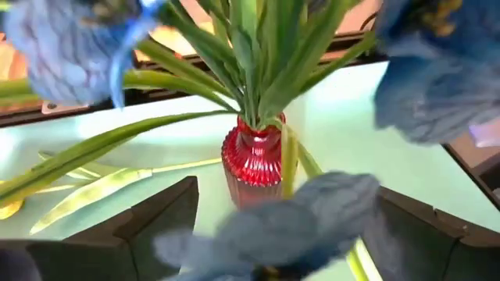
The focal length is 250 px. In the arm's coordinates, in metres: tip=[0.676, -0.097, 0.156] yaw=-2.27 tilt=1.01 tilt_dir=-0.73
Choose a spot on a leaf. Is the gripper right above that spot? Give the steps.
Leaf: at (110, 183)
Where the gripper would land: (256, 263)
Offset right in the picture: about -0.144 m
Offset up in the picture: about 0.067 m
Picture right, in the arm's axes = (cos(yaw), sin(yaw)) = (cos(-2.27), sin(-2.27)) = (-0.644, -0.765)
Picture up, in the arm's axes = (-sin(yaw), cos(yaw)) = (0.765, -0.644)
Move = offset right * picture right + offset up * picture up = -0.144 * (-0.644, -0.765) + 0.067 * (0.765, -0.644) = (0.144, 0.067) m
Goal = tip + move = (0.676, -0.097) + (0.144, 0.067) = (0.820, -0.030) m
Length of the move = sqrt(0.144^2 + 0.067^2) = 0.159 m
Lined up (within 0.02 m)? 0.159 >= 0.02, so no
